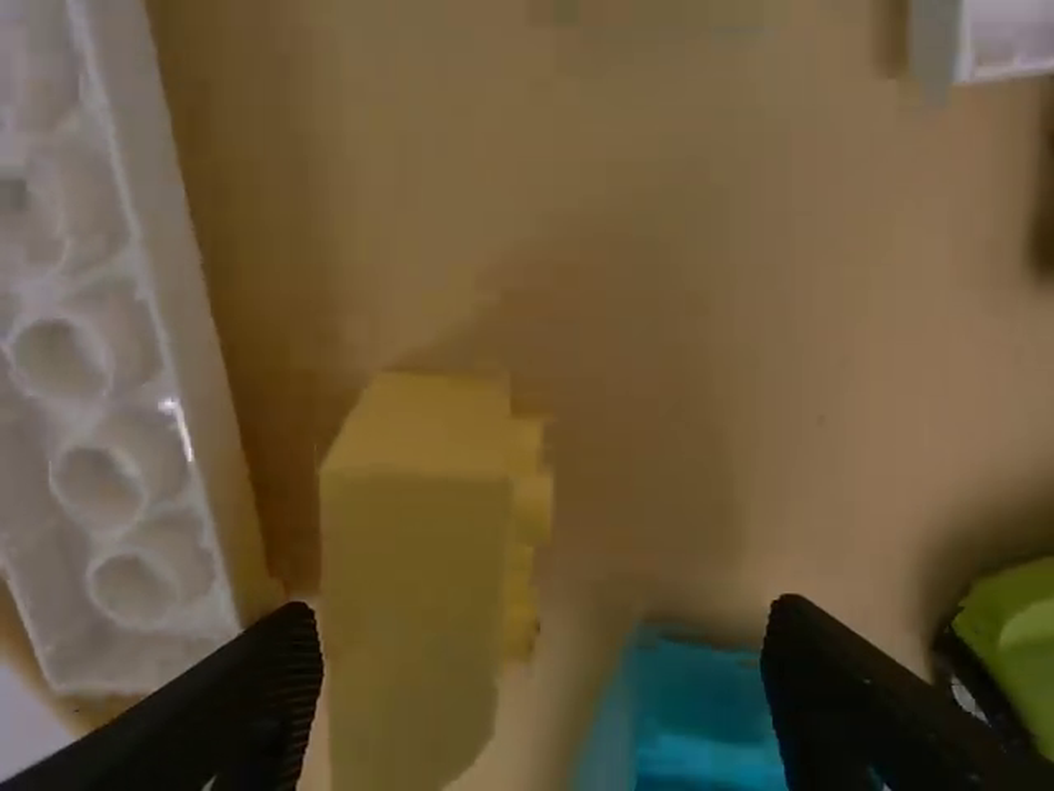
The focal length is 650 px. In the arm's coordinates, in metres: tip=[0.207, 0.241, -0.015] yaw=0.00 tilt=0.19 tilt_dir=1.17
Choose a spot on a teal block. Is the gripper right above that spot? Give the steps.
Teal block: pixel (702, 719)
Spot straight below the gripper: (538, 584)
Error right in the image ≈ 0.024 m
Error up in the image ≈ -0.015 m
Image right, in the arm's axes = (cos(yaw), sin(yaw)) = (cos(0.00), sin(0.00)) = (1.000, 0.000)
Image up, in the arm's axes = (-sin(yaw), cos(yaw)) = (0.000, 1.000)
Move = error right × image right + error up × image up = 0.024 × (1.000, 0.000) + (-0.015) × (0.000, 1.000) = (0.024, -0.015) m
Goal = tip + move = (0.207, 0.241) + (0.024, -0.015) = (0.231, 0.226) m
Length of the move = √(0.024² + (-0.015)²) = 0.028 m
Lined up (within 0.02 m)? 0.028 ≥ 0.02, so no
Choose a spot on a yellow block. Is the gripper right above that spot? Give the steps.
Yellow block: pixel (415, 577)
Spot straight below the gripper: (538, 584)
Error right in the image ≈ -0.016 m
Error up in the image ≈ 0.021 m
Image right, in the arm's axes = (cos(yaw), sin(yaw)) = (cos(0.00), sin(0.00)) = (1.000, 0.000)
Image up, in the arm's axes = (-sin(yaw), cos(yaw)) = (0.000, 1.000)
Move = error right × image right + error up × image up = -0.016 × (1.000, 0.000) + 0.021 × (0.000, 1.000) = (-0.016, 0.021) m
Goal = tip + move = (0.207, 0.241) + (-0.016, 0.021) = (0.191, 0.262) m
Length of the move = √((-0.016)² + 0.021²) = 0.026 m
Lined up (within 0.02 m)? 0.026 ≥ 0.02, so no
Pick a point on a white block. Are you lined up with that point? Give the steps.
White block: pixel (139, 378)
Spot straight below the gripper: (538, 584)
Error right in the image ≈ -0.052 m
Error up in the image ≈ 0.040 m
Image right, in the arm's axes = (cos(yaw), sin(yaw)) = (cos(0.00), sin(0.00)) = (1.000, 0.000)
Image up, in the arm's axes = (-sin(yaw), cos(yaw)) = (0.000, 1.000)
Move = error right × image right + error up × image up = -0.052 × (1.000, 0.000) + 0.040 × (0.000, 1.000) = (-0.052, 0.040) m
Goal = tip + move = (0.207, 0.241) + (-0.052, 0.040) = (0.155, 0.281) m
Length of the move = √((-0.052)² + 0.040²) = 0.066 m
Lined up (within 0.02 m)? 0.066 ≥ 0.02, so no
